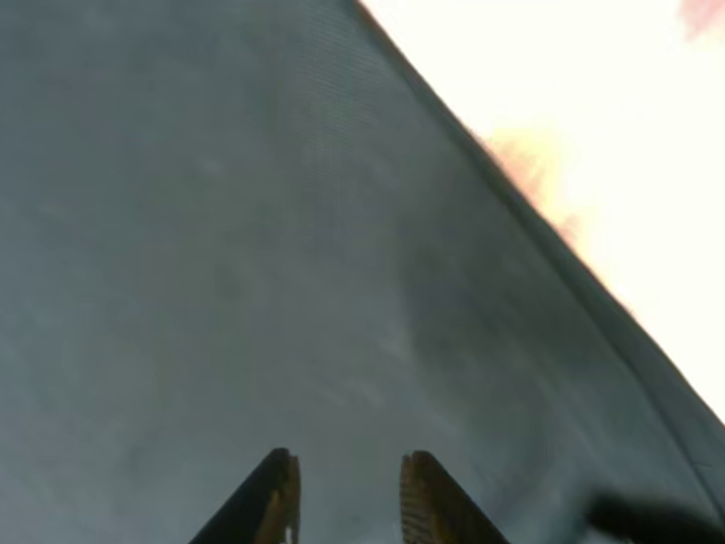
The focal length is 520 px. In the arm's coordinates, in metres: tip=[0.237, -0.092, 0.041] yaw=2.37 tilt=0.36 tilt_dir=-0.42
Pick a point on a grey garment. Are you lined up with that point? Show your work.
Grey garment: pixel (194, 265)
Going straight down, the gripper lands at: (415, 321)
Offset right in the picture ≈ -0.068 m
Offset up in the picture ≈ 0.004 m
Picture right, in the arm's axes = (cos(yaw), sin(yaw)) = (cos(2.37), sin(2.37)) = (-0.717, 0.697)
Picture up, in the arm's axes = (-sin(yaw), cos(yaw)) = (-0.697, -0.717)
Move = offset right · picture right + offset up · picture up = -0.068 · (-0.717, 0.697) + 0.004 · (-0.697, -0.717) = (0.046, -0.050) m
Goal = tip + move = (0.237, -0.092) + (0.046, -0.050) = (0.283, -0.142) m
Distance to move = √(0.046² + (-0.050)²) = 0.068 m
Lined up (within 0.02 m)? 0.068 ≥ 0.02, so no
